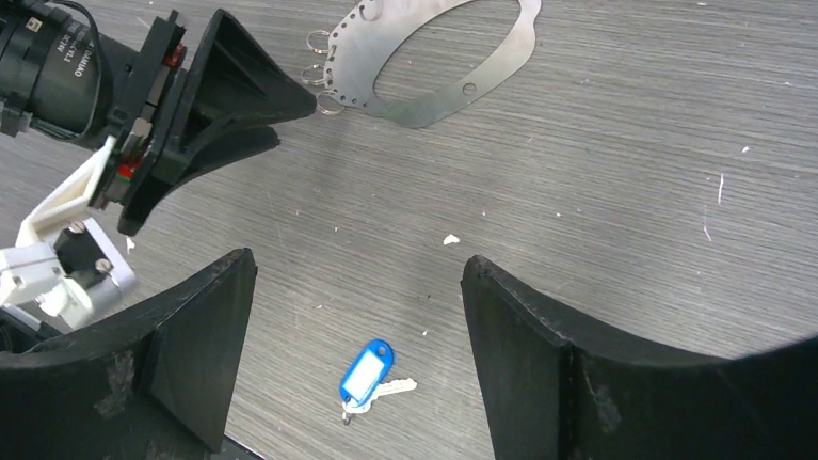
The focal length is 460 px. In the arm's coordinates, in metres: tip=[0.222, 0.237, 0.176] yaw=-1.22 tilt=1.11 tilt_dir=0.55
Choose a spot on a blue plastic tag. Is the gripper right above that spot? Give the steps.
Blue plastic tag: pixel (372, 364)
Spot straight below the gripper: (452, 284)
Error right in the image ≈ -0.054 m
Error up in the image ≈ -0.052 m
Image right, in the arm's axes = (cos(yaw), sin(yaw)) = (cos(-1.22), sin(-1.22)) = (0.344, -0.939)
Image up, in the arm's axes = (-sin(yaw), cos(yaw)) = (0.939, 0.344)
Move = error right × image right + error up × image up = -0.054 × (0.344, -0.939) + (-0.052) × (0.939, 0.344) = (-0.067, 0.033) m
New position = tip + move = (0.222, 0.237) + (-0.067, 0.033) = (0.155, 0.270) m
Length of the move = √((-0.067)² + 0.033²) = 0.075 m
Lined up (within 0.02 m)? 0.075 ≥ 0.02, so no
